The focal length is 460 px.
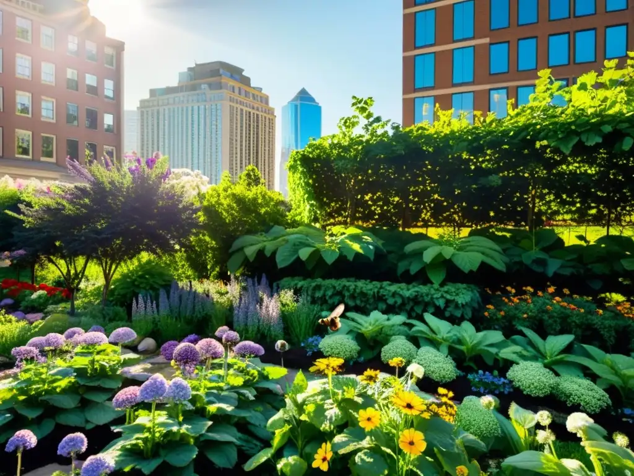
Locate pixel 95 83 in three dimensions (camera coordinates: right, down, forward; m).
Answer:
(-16.07, -11.17, 33.44)

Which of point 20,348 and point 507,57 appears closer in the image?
point 20,348

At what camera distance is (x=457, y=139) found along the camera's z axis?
5895 millimetres

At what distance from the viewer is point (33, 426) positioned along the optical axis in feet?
7.75

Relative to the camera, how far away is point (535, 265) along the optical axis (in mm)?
5203

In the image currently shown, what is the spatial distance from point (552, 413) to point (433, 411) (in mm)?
1491

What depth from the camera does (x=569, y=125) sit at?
16.9ft

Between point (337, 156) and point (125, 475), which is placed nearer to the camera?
point (125, 475)

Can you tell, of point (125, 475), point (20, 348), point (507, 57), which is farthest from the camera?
point (507, 57)

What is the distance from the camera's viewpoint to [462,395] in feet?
10.2

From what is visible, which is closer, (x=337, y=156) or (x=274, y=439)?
(x=274, y=439)

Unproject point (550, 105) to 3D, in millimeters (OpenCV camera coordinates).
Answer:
(3019, -1707, 5949)

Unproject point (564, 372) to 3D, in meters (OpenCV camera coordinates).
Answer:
(1.74, 0.94, 3.23)

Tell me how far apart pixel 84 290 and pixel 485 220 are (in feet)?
18.5

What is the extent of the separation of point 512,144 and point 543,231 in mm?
1149

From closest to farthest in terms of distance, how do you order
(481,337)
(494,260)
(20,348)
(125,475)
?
1. (125,475)
2. (20,348)
3. (481,337)
4. (494,260)

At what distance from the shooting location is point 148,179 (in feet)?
17.7

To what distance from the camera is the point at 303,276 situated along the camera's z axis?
5645 millimetres

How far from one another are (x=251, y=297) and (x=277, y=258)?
2.42ft

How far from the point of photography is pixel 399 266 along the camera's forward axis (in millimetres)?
5113

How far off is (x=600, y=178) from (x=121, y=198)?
5710mm

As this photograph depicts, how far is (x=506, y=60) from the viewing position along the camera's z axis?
2380 centimetres

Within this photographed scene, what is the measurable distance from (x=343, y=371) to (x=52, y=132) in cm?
3367
